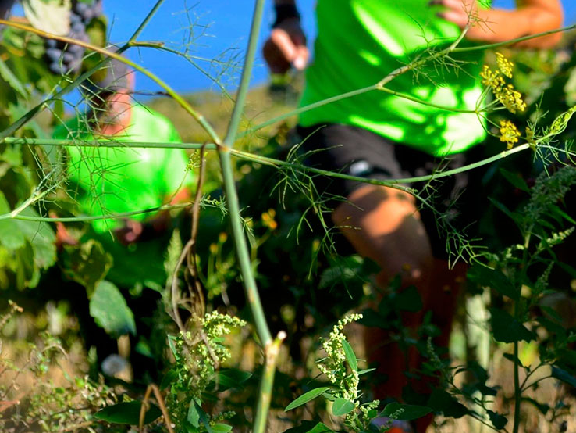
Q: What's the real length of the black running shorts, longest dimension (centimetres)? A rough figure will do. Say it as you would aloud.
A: forty centimetres
